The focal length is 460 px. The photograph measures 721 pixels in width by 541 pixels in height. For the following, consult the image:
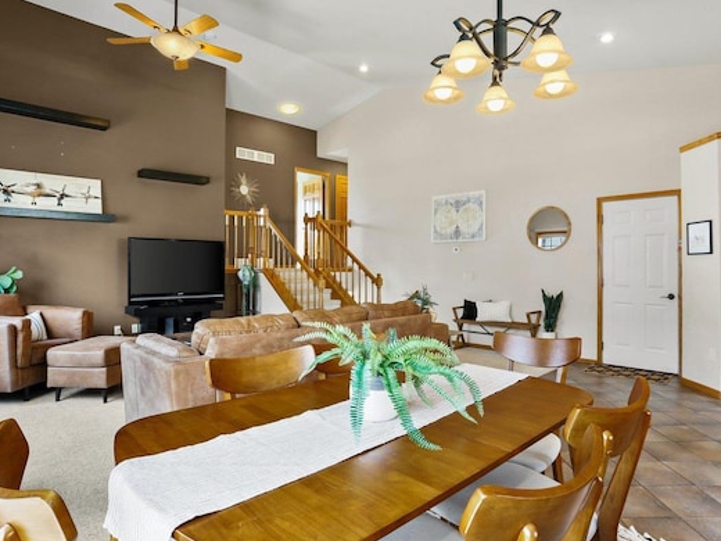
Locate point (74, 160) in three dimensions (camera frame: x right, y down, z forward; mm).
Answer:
(-3537, -1368, 5792)

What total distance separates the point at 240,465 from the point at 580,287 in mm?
5687

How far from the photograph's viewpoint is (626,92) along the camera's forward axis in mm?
5411

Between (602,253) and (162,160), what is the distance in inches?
237

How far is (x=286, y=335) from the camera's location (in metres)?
3.09

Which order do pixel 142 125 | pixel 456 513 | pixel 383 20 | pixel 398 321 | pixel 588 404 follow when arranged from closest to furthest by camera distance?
pixel 456 513, pixel 588 404, pixel 398 321, pixel 383 20, pixel 142 125

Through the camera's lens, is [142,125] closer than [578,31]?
No

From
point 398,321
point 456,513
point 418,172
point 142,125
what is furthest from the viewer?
point 418,172

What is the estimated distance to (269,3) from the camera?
5105 mm

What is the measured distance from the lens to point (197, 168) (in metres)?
6.89

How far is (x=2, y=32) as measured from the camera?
17.3 ft

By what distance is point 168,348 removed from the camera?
2858 millimetres

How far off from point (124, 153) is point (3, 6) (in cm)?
191

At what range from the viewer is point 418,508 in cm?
96

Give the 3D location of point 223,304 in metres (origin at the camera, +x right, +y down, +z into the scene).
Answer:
(-2.11, 0.52, 7.22)

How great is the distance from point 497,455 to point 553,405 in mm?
541

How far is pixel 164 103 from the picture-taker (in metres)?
6.52

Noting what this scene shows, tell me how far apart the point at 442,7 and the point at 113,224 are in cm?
480

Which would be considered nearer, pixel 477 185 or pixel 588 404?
pixel 588 404

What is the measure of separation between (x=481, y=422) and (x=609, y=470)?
1.73m

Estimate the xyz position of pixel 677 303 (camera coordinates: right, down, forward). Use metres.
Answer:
(3.60, 0.37, 5.14)

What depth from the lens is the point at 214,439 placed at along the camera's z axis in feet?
4.31

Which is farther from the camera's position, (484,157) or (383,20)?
(484,157)
